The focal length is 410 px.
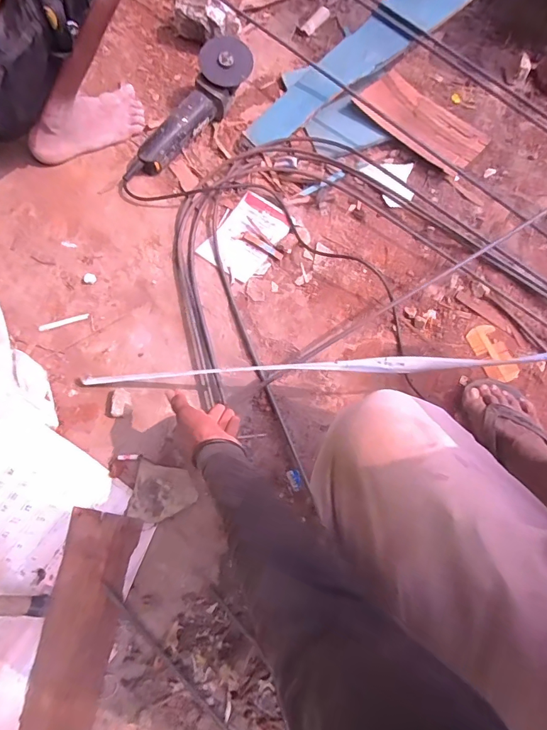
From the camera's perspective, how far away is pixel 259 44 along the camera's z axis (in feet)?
2.87

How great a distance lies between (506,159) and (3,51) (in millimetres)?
847

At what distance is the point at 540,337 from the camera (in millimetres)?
703

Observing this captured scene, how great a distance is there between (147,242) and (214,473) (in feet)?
1.61

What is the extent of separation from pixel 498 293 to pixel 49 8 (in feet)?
2.57

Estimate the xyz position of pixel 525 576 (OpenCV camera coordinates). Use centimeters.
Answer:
(17.9, 15.0, 29.2)

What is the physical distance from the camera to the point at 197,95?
2.565ft

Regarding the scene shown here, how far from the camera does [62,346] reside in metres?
0.71

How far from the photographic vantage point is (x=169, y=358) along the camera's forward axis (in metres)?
0.70

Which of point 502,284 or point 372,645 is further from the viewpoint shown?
point 502,284

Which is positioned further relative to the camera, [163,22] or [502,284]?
[163,22]

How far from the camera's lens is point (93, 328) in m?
0.72

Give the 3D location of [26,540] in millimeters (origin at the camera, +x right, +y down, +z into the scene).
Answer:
(-367, 261, 615)

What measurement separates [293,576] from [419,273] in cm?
59.2

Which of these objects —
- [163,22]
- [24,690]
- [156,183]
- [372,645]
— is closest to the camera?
[372,645]

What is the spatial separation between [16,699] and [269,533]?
0.49 metres

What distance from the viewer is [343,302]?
2.421ft

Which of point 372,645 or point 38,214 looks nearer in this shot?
point 372,645

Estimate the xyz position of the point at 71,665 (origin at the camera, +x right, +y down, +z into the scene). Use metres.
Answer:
(-0.275, 0.409, 0.561)

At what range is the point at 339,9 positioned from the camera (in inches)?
35.41

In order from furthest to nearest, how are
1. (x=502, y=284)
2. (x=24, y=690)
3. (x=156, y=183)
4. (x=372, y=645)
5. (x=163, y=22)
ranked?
(x=163, y=22) > (x=156, y=183) > (x=502, y=284) > (x=24, y=690) > (x=372, y=645)

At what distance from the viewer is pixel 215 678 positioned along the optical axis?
1.859 feet

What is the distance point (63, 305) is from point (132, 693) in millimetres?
599
